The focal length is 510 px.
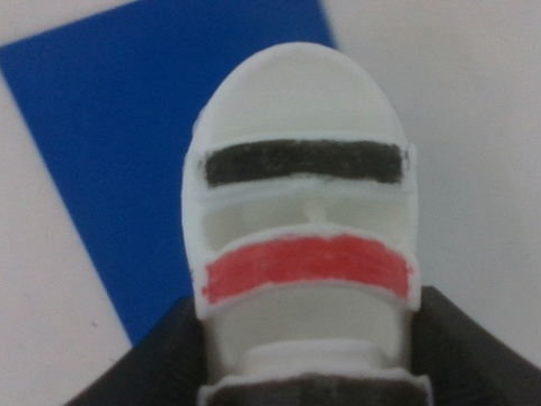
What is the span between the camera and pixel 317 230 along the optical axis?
4.05 inches

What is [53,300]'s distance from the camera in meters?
0.174

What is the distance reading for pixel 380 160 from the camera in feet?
0.365

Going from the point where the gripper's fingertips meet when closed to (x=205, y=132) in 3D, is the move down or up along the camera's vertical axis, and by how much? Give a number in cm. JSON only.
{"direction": "up", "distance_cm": 4.7}

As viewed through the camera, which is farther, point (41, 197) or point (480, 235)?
point (480, 235)

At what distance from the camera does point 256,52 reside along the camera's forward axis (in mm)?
169

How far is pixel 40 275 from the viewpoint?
0.566 feet

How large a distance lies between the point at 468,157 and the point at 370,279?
4.13 inches

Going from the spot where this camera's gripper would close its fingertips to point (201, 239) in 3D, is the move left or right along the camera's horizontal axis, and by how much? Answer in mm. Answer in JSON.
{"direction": "left", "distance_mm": 25}

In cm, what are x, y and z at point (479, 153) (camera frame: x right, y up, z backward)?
(7.8, 1.8, -18.7)

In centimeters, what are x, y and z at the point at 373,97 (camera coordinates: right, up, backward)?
(3.6, 3.7, -17.5)

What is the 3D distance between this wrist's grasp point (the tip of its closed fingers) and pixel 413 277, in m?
0.081

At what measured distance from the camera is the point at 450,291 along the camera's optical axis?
0.196m

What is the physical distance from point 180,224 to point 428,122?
95mm

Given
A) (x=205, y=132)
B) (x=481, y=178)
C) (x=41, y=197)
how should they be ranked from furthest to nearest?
1. (x=481, y=178)
2. (x=41, y=197)
3. (x=205, y=132)

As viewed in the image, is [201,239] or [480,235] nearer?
[201,239]

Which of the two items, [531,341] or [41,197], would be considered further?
[531,341]

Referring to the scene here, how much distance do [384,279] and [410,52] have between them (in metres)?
0.102

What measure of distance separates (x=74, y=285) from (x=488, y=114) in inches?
6.20

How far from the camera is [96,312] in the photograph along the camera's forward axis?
177mm

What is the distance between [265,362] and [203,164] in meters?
0.044

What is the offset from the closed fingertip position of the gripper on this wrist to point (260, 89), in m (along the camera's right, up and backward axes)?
(-0.012, 0.058, -0.001)

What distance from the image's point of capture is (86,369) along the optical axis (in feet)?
0.591

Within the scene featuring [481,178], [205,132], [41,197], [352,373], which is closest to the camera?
[352,373]

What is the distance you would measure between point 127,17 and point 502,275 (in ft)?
0.538

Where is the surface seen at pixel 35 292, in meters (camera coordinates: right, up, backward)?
(-0.077, -0.030, -0.173)

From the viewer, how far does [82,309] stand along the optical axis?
176mm
